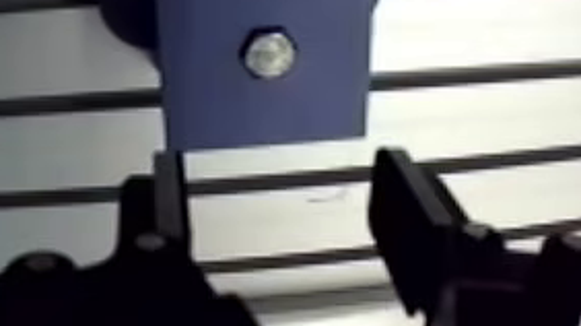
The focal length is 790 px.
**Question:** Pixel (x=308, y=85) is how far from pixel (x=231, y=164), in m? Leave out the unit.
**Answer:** 0.106

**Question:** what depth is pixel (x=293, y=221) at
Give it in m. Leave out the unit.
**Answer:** 0.399

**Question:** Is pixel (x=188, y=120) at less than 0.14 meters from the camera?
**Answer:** no

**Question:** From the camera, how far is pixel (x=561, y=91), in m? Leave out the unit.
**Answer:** 0.390

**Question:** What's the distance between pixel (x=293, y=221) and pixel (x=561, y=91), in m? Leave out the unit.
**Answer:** 0.153

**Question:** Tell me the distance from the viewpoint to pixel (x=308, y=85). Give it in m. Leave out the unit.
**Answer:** 0.279

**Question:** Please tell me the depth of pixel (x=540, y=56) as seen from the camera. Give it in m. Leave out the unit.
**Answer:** 0.375

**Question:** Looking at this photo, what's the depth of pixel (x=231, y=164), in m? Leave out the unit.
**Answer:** 0.375

